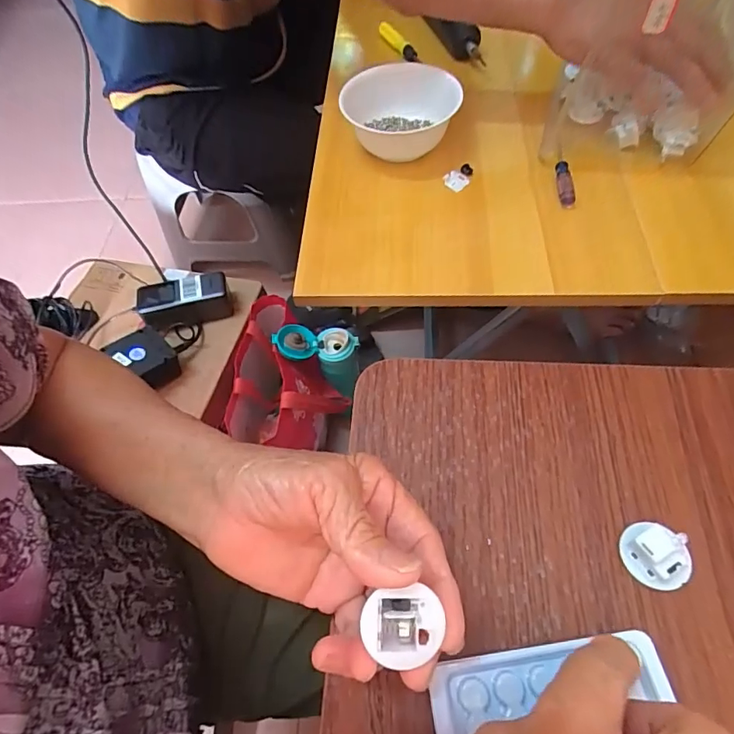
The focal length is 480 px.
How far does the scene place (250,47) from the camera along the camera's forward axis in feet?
2.297

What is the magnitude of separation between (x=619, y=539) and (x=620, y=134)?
0.394 m

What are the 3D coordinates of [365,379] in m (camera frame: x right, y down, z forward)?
(-0.001, 0.008, 0.321)

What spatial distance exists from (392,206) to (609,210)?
244mm

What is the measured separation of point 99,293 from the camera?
808mm

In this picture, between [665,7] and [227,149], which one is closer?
[665,7]

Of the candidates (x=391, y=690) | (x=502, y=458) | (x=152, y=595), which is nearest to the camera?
(x=391, y=690)

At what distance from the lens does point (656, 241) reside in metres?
0.477

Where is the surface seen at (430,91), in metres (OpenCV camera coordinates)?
(0.066, -0.285, 0.489)

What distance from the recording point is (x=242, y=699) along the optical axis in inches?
15.28

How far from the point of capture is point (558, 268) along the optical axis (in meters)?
0.507

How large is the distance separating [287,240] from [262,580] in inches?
33.17

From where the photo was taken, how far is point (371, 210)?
60.7cm

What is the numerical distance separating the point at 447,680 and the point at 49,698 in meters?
0.191

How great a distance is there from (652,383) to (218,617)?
37.6cm

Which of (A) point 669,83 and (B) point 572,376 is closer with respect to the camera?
(B) point 572,376

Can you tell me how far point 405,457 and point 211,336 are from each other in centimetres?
53.6

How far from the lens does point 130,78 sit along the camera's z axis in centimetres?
71.5

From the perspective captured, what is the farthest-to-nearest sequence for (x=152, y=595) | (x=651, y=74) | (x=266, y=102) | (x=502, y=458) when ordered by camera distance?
1. (x=266, y=102)
2. (x=651, y=74)
3. (x=152, y=595)
4. (x=502, y=458)

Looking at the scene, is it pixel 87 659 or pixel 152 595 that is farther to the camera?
pixel 152 595

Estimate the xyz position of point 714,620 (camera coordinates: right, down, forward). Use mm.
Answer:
(170, 124, 234)

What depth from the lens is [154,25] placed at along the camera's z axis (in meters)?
0.640

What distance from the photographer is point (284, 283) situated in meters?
1.093
